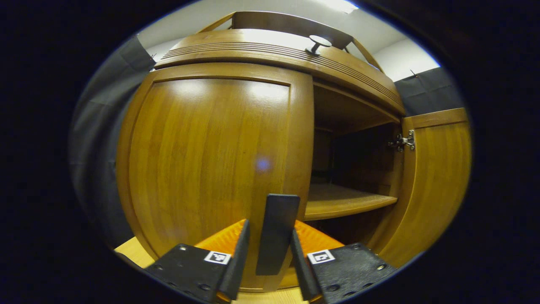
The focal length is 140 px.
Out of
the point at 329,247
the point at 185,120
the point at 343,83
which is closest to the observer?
the point at 329,247

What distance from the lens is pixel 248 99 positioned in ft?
0.472

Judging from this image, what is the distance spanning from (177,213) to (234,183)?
0.297 ft

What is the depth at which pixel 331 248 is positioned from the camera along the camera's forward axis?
66 mm

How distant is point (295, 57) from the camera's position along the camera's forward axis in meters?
0.155

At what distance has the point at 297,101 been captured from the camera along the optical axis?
0.153 metres

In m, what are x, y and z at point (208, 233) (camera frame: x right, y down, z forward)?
(-0.075, 0.112, 0.130)

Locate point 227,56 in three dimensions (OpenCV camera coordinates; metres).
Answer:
(-0.058, -0.158, 0.139)

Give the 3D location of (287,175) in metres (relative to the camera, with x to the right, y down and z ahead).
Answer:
(0.021, 0.027, 0.148)

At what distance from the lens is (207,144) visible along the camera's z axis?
0.135 m

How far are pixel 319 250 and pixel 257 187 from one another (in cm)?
9.6

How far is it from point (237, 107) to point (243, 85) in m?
0.036

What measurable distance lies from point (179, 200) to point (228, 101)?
0.145 meters

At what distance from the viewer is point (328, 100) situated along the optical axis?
22.0cm

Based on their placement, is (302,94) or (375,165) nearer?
(302,94)

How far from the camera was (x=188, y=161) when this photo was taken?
131mm

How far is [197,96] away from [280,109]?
0.338ft

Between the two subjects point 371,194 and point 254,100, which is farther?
point 371,194

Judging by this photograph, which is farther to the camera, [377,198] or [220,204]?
[377,198]

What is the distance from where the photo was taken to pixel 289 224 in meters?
0.107

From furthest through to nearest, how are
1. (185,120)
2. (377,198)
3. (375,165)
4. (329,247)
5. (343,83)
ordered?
(375,165) → (377,198) → (343,83) → (185,120) → (329,247)

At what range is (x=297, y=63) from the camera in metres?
0.152

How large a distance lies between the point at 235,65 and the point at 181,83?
0.078 metres
